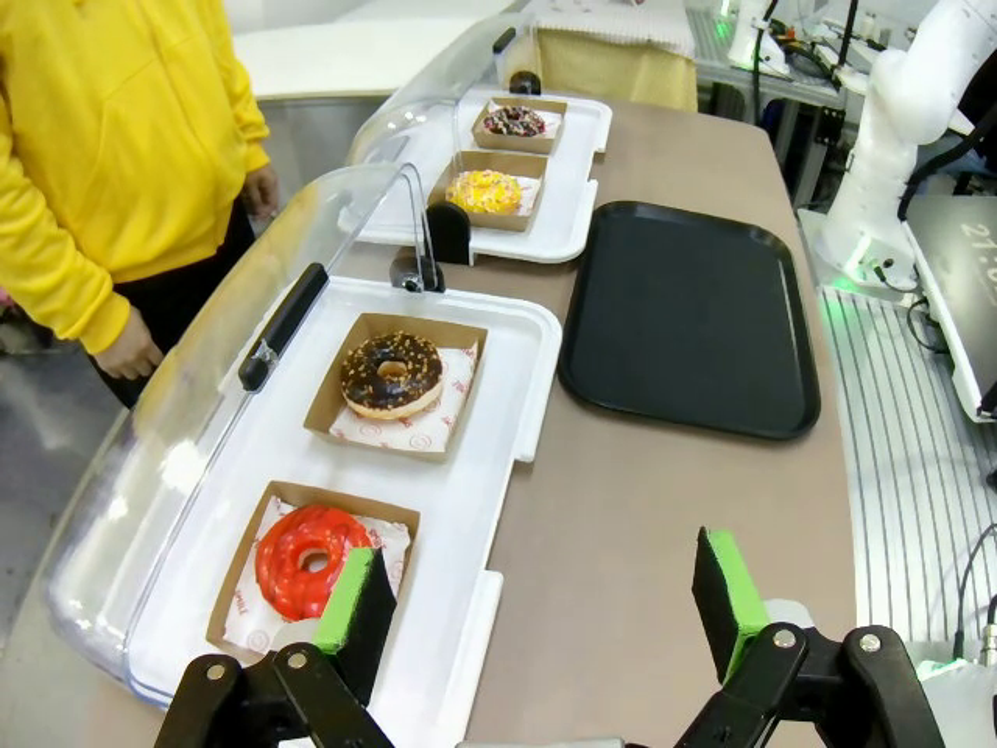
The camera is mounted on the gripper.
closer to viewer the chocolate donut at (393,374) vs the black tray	chocolate donut
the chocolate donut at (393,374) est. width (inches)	3.7
